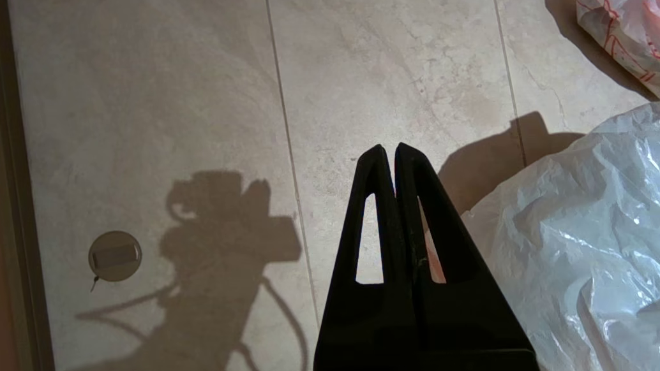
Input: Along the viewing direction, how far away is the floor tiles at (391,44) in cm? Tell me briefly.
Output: Looks like 54.5 centimeters.
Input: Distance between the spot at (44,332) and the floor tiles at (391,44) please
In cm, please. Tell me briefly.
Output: About 54.4 centimeters.
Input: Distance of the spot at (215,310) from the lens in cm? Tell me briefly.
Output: Close to 51.4 centimeters.
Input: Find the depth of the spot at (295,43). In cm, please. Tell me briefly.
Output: Maybe 54.0 centimeters.
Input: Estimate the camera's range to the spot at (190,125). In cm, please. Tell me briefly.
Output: Around 52.6 centimeters.
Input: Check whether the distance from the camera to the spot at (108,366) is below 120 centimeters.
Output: yes
